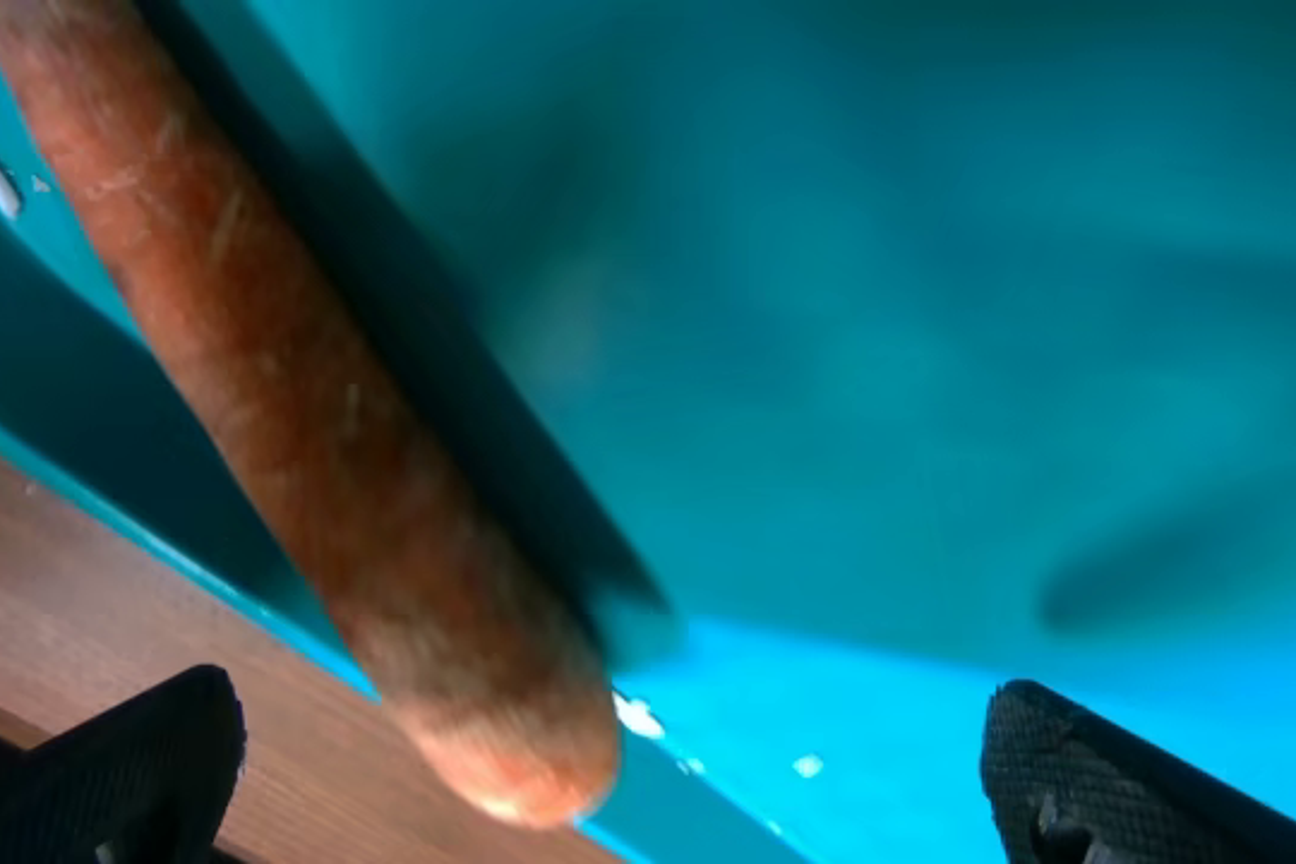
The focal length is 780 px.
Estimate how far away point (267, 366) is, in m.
0.076
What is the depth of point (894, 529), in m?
0.097
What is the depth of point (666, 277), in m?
0.080
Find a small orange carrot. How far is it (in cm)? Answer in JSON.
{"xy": [313, 418], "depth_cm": 7.9}
